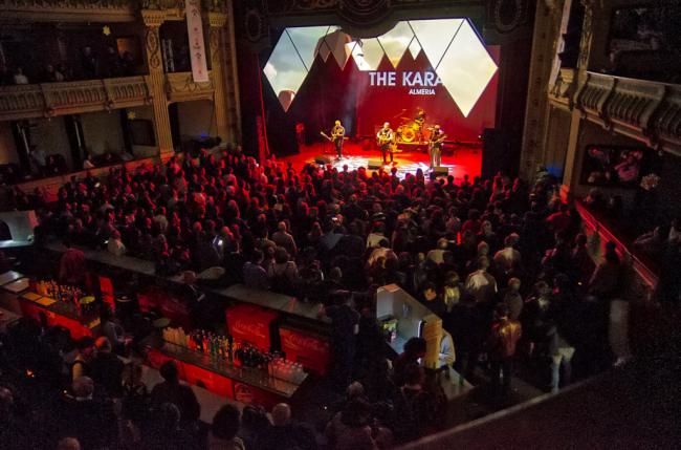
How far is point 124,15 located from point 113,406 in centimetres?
1525

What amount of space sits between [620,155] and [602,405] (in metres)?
11.1

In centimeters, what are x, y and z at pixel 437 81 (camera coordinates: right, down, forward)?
(424, -627, 2027)

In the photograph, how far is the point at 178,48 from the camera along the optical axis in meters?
19.1

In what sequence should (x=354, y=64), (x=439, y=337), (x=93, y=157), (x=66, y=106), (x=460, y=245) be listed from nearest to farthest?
(x=439, y=337) → (x=460, y=245) → (x=66, y=106) → (x=93, y=157) → (x=354, y=64)

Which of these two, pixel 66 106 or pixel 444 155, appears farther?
pixel 444 155

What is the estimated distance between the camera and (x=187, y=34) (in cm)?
1872

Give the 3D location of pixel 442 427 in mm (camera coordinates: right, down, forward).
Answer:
(1054, 2086, 4785)

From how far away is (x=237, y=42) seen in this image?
18.9 meters

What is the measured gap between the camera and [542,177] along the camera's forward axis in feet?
40.2

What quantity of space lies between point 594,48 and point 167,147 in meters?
14.4

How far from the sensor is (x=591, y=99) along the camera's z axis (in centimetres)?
949

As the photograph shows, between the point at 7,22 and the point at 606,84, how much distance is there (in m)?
16.9

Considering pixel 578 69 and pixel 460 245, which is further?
pixel 578 69

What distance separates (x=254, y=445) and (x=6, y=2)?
14566mm

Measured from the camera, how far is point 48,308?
7.85 m

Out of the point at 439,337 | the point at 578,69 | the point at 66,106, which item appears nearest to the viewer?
the point at 439,337

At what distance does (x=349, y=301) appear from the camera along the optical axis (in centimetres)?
592

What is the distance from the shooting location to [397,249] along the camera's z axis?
802 centimetres

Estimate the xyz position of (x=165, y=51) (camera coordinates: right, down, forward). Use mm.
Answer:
(-6942, -6838, 18344)

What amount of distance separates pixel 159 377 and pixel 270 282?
82.0 inches

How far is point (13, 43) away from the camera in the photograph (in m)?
15.6

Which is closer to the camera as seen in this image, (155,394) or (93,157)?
(155,394)
